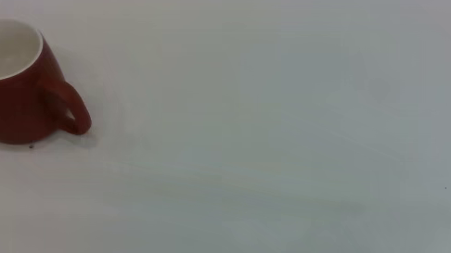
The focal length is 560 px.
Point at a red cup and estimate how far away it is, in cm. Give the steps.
Pixel: (28, 95)
Endpoints: (37, 30), (37, 140)
Size in pixels = 140 - 30 = 110 px
Actual size: about 10.2 cm
Depth = focal length * actual size / size in pixels = 560 * 10.2 / 110 = 51.9 cm
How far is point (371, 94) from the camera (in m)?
0.618
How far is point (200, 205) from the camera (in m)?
0.532
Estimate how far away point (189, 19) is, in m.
0.658
